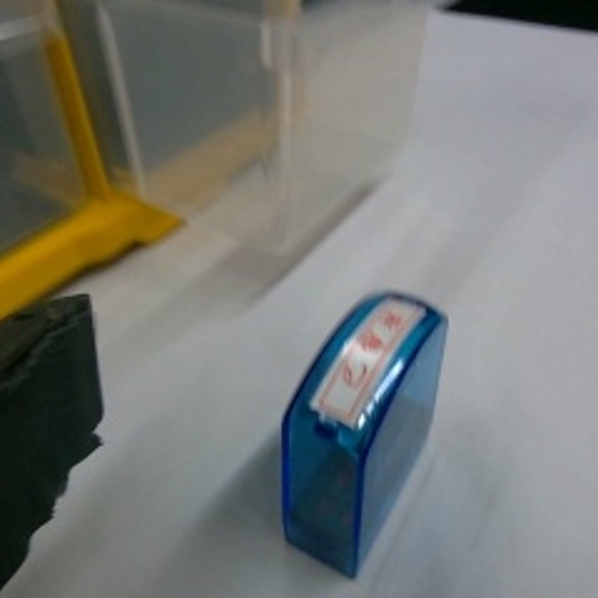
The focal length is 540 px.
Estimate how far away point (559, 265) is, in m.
0.232
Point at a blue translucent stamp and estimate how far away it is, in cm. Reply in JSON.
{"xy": [357, 417], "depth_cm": 10.6}
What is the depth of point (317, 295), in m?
0.218
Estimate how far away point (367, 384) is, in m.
0.110
